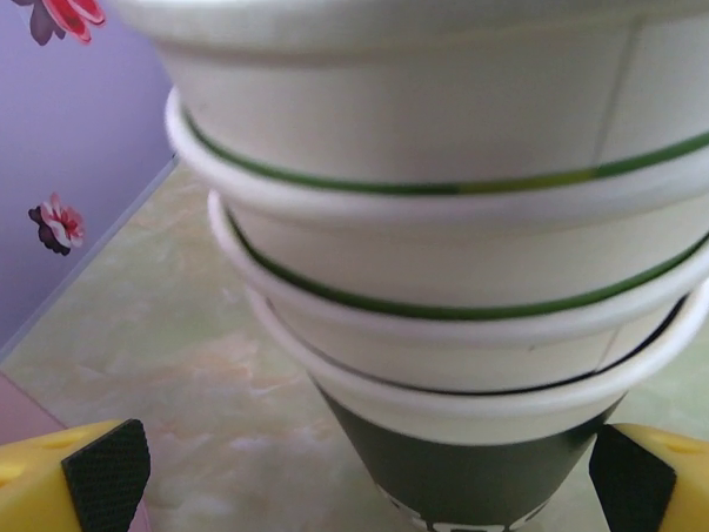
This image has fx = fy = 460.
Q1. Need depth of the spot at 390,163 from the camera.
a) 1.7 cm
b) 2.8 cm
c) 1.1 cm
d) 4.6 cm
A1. d

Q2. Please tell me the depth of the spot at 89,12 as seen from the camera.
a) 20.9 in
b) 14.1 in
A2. b

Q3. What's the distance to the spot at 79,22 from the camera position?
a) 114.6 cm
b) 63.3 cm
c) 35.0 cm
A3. c

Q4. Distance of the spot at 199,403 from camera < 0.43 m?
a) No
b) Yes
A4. b

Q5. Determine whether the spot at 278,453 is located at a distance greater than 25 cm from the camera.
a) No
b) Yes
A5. a

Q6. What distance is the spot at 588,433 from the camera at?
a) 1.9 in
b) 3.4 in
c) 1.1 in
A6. b

